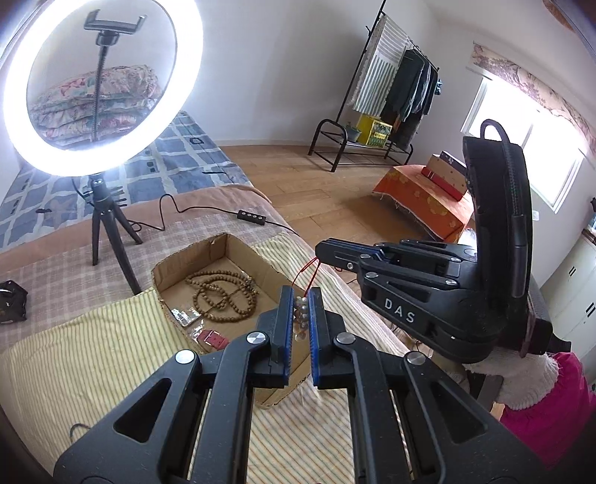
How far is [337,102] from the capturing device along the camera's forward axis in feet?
6.520

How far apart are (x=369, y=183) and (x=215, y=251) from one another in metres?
1.736

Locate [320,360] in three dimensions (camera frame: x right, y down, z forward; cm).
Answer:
(0.8, 4.4, 7.2)

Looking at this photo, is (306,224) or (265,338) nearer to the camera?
(265,338)

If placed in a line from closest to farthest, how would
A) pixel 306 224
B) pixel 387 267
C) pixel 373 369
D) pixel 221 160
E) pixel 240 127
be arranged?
pixel 373 369 < pixel 387 267 < pixel 221 160 < pixel 306 224 < pixel 240 127

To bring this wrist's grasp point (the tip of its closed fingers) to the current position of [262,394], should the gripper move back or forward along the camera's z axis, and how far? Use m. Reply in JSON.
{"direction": "forward", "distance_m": 0.129}

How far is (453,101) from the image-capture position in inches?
80.53

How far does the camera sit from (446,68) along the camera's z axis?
187.9 centimetres

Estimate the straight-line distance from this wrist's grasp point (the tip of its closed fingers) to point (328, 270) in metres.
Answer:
0.389

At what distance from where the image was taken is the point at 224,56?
1134mm

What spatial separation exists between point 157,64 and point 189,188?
1.118 metres

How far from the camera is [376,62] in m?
1.397

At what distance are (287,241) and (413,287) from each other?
16.17 inches

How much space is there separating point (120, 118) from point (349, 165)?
6.207 feet

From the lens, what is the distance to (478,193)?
73 millimetres

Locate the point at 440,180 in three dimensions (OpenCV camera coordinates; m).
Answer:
(1.123, -0.432, 1.537)

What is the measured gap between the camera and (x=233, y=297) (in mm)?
369

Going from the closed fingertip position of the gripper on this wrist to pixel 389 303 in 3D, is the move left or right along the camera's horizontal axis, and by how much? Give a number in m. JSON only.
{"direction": "right", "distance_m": 0.047}

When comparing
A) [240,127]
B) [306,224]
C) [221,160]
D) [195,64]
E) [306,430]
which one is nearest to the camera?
[195,64]

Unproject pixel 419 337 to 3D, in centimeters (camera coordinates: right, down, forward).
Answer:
(5.9, 5.0, 9.3)

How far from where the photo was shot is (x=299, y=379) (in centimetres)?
24.7

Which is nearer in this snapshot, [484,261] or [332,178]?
[484,261]

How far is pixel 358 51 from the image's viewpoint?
163.0cm

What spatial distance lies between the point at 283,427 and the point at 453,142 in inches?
125.45

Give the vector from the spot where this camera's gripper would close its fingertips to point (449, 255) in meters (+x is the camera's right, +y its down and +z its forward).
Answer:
(0.110, -0.020, 0.011)

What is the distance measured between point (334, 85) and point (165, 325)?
223.2cm

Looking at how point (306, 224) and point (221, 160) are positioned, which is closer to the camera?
point (221, 160)
